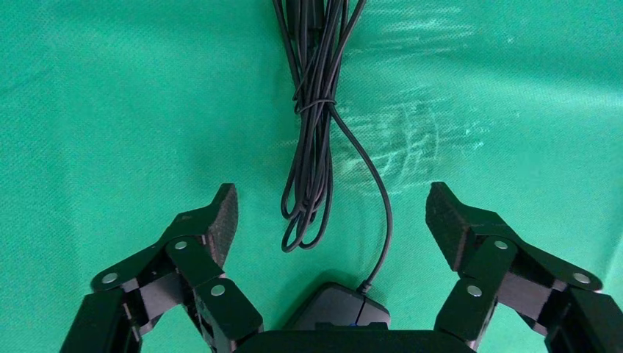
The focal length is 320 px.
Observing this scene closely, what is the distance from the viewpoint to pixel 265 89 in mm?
156

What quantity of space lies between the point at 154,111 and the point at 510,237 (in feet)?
0.52

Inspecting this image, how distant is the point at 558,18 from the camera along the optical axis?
0.17m

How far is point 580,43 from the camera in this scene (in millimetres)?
173

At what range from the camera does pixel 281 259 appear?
0.597 feet

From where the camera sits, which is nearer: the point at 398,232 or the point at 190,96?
the point at 190,96

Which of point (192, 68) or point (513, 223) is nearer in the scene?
point (192, 68)

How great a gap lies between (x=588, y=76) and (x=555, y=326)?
15.8cm

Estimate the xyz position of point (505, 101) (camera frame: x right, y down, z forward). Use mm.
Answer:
(106, -43, 176)

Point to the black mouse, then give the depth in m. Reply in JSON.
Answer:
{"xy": [334, 305], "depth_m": 0.187}

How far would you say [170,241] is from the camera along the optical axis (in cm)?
10.6

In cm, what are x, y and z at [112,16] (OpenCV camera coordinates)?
(-8.8, -7.1, 13.8)

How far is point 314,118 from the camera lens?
0.15 meters

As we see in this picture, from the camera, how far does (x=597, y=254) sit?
217 millimetres

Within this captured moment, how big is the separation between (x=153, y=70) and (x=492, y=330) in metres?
0.26

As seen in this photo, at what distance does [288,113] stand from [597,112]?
0.18 meters

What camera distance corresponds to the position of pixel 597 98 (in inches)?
7.24
